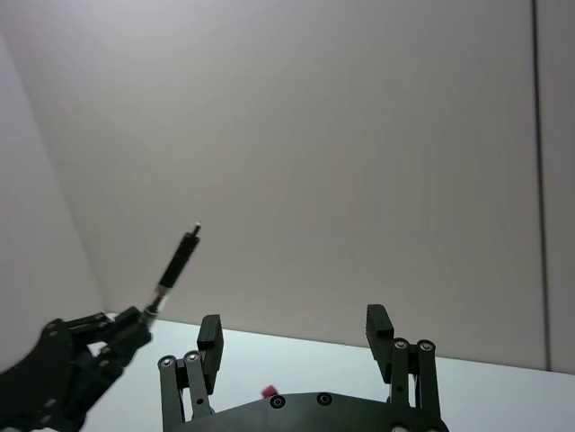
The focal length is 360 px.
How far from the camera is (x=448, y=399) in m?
0.453

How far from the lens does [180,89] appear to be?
2.023 feet

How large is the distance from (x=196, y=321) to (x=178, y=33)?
1.941 ft

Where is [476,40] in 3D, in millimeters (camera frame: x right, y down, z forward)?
(212, -195, 387)

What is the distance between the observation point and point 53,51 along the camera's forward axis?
76.0 cm

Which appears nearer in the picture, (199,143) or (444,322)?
(444,322)

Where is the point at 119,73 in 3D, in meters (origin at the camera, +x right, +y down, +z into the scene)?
(-0.322, -0.277, 0.681)

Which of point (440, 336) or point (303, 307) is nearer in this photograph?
point (440, 336)

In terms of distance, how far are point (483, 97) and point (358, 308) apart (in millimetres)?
352

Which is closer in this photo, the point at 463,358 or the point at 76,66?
the point at 463,358

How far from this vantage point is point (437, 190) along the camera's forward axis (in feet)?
1.500

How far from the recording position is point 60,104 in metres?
0.810

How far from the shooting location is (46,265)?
0.882 m

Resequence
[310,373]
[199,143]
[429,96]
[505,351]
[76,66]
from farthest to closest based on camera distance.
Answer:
1. [76,66]
2. [199,143]
3. [310,373]
4. [505,351]
5. [429,96]

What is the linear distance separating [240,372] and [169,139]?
17.52 inches

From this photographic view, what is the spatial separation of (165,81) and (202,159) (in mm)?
152

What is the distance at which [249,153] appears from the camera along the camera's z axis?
0.586 m

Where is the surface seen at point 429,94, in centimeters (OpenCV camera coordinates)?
(17.5, -14.8, 42.8)

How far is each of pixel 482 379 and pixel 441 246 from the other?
0.609 ft

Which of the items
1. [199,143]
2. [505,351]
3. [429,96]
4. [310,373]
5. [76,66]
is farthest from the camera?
[76,66]

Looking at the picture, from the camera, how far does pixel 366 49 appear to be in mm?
446

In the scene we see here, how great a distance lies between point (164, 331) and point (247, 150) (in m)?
0.513

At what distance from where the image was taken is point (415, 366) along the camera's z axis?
5.62 inches
